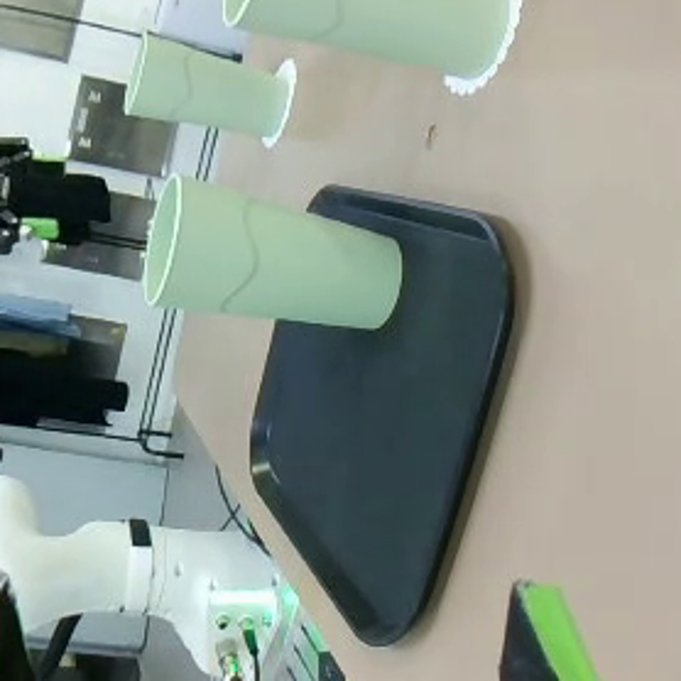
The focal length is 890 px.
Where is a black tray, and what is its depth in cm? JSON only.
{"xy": [371, 417], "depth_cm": 59.1}
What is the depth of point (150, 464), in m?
4.506
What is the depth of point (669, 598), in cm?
31.4
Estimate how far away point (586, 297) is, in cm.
39.8
